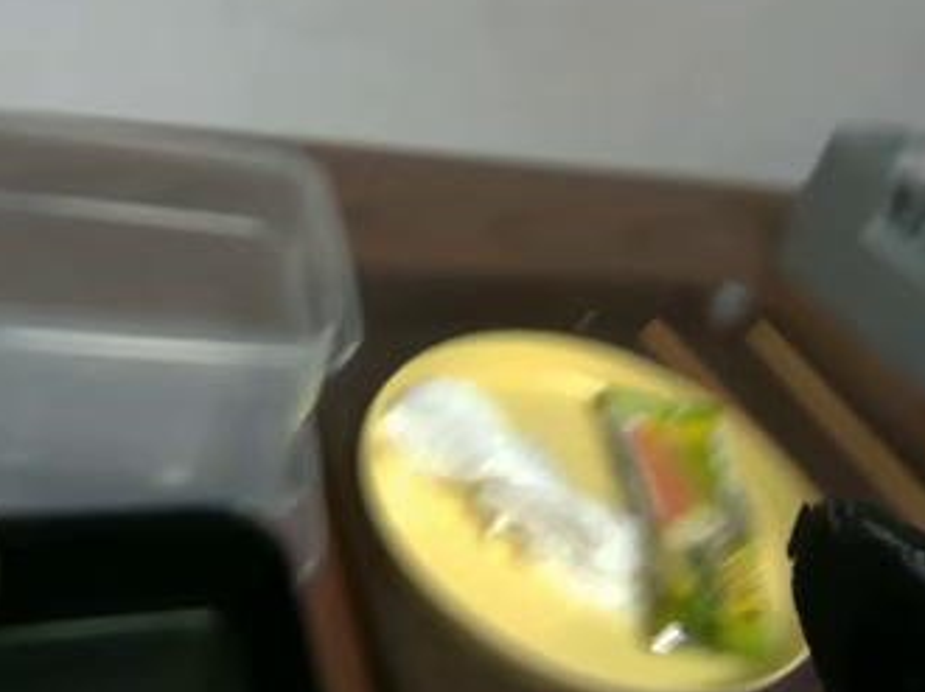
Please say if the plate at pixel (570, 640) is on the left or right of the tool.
right
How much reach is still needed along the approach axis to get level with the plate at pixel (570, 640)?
14.3 cm
